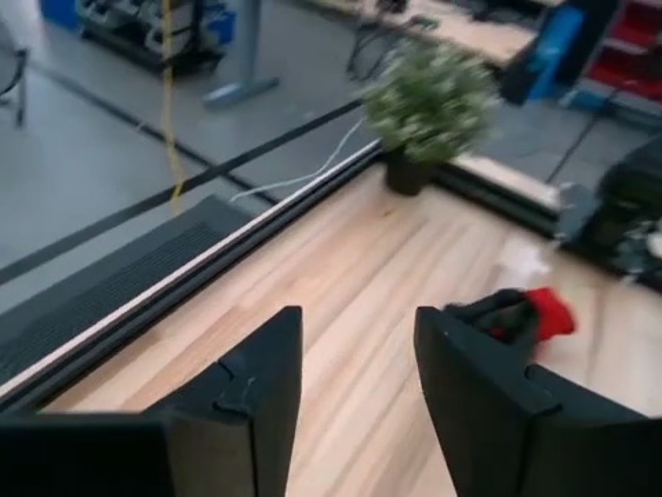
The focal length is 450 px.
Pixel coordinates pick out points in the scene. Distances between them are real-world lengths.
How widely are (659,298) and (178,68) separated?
9.601 feet

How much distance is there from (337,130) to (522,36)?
112.4 cm

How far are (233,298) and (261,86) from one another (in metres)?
2.811

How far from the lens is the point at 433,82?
22.45 inches

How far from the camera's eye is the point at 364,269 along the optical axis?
0.554 meters

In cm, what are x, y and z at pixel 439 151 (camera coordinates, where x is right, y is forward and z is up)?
(14.3, 59.5, 12.9)

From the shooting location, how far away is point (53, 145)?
2.085 metres

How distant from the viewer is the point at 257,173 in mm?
2253

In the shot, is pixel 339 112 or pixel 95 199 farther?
pixel 339 112

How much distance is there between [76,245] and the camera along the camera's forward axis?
163.8cm

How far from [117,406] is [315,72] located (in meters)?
3.444

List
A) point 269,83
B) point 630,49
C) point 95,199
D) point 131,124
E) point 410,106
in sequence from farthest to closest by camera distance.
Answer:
point 630,49, point 269,83, point 131,124, point 95,199, point 410,106

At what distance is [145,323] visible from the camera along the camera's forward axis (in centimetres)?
42.1

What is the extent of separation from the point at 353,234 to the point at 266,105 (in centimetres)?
247.3

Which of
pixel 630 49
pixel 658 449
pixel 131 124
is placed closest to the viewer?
pixel 658 449

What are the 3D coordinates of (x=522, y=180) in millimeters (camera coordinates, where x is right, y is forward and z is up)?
(348, 820, 124)

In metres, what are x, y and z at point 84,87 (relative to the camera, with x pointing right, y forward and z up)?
(-1.435, 2.558, 0.937)

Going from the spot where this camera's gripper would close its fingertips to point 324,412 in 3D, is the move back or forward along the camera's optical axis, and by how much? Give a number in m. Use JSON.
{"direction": "forward", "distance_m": 0.288}

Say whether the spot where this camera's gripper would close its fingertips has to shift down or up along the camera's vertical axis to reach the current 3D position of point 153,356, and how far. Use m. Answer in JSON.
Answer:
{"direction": "down", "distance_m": 0.079}

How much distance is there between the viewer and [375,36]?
1994 millimetres

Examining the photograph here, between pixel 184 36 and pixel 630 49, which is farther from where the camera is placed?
pixel 630 49

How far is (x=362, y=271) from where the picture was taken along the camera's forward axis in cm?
55.1

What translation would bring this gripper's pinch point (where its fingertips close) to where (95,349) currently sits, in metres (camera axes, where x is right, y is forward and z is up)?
(-0.211, 0.269, -0.068)

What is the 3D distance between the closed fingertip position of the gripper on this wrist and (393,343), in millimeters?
378

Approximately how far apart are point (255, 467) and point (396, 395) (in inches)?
15.15

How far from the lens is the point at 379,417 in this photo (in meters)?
0.404

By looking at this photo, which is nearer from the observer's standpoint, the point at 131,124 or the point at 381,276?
the point at 381,276
